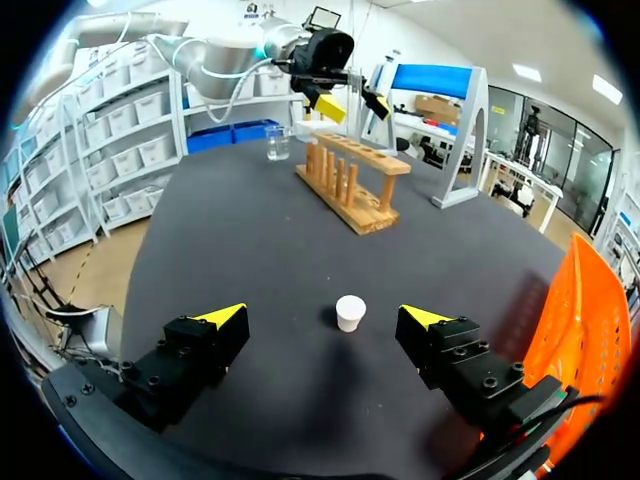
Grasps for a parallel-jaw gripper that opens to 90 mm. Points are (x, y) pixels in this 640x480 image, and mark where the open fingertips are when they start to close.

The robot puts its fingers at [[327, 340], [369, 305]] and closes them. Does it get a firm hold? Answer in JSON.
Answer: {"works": true}

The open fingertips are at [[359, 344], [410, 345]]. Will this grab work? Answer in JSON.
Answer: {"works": false, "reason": "misses"}

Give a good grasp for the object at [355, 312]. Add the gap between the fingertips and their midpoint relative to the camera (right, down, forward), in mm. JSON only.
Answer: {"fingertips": [[321, 314], [373, 325]], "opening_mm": 42, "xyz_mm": [18, 69, 156]}

